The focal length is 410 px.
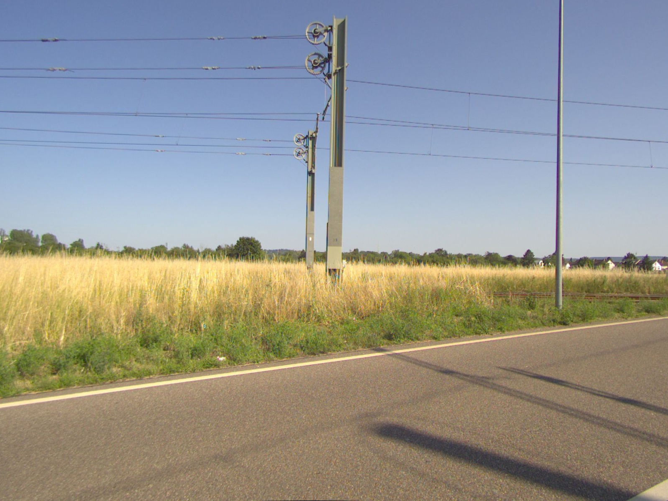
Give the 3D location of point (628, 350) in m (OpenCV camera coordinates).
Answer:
(4.65, 1.52, 6.75)

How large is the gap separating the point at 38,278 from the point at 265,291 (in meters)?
4.00

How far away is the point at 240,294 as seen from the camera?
763 centimetres

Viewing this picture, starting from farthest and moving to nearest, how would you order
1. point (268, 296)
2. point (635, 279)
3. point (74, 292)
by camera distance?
1. point (635, 279)
2. point (268, 296)
3. point (74, 292)

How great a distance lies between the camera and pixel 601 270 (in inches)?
903

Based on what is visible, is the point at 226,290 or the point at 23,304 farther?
the point at 226,290

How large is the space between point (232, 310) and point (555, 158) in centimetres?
888

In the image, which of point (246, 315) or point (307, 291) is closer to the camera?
point (246, 315)

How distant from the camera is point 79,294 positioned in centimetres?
643

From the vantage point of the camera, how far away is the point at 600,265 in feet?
74.9

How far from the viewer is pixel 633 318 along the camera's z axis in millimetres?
10234

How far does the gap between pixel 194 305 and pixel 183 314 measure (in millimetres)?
233

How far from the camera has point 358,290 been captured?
29.4 feet

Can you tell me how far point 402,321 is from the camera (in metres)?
7.37

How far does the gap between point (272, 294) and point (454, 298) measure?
177 inches

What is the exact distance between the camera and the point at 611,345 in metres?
7.10

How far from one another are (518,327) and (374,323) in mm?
3337

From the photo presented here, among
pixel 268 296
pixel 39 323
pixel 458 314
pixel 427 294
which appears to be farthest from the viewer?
pixel 427 294

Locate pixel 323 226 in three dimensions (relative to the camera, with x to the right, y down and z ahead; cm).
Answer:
(-27, -58, 1048)

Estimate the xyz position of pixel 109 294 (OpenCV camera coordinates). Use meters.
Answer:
(-3.65, 0.68, 6.49)

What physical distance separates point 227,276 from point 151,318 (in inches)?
127

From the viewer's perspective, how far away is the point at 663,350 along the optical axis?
22.3ft

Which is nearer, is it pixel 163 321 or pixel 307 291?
pixel 163 321
